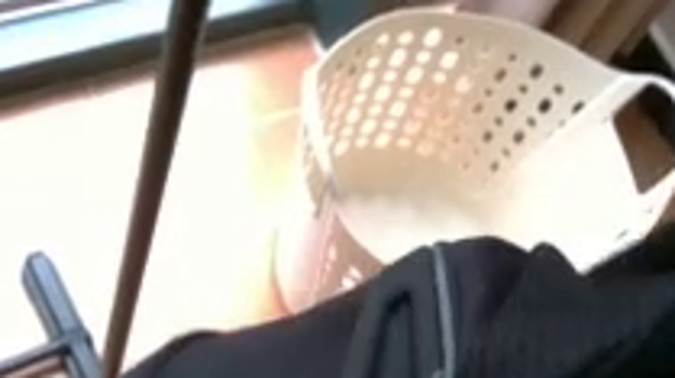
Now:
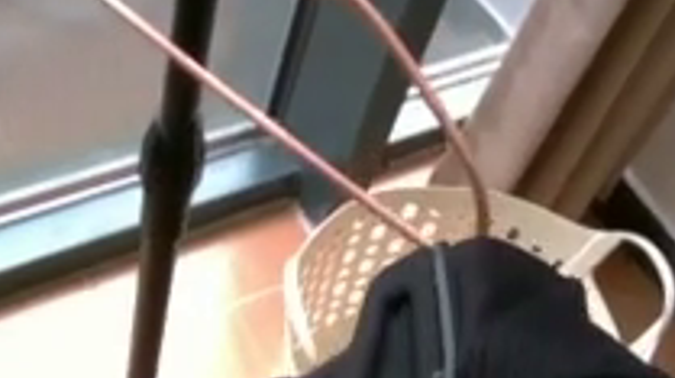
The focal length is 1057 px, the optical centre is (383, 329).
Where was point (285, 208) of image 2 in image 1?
[301, 33]
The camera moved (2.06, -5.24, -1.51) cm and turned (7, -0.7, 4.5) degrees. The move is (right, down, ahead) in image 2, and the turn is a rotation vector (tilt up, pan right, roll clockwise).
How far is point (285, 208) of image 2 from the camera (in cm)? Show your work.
In image 1: (301, 33)
Lens distortion: small
With the camera's turn undone = (301, 33) rotated by (-7, 0.7, -4.5) degrees = (299, 175)
Disparity in y = 175 - 208 = -33 px
Pixels from centre = 175 - 329 = -154 px
Depth = (focal length * move down - pixels from centre * move ahead) / disparity = (1057 * (-5.24) - (-154) * (-1.51)) / (-33) = (-5538.68 - 232.54) / (-33) = -5771.22 / (-33) = 174.9 cm
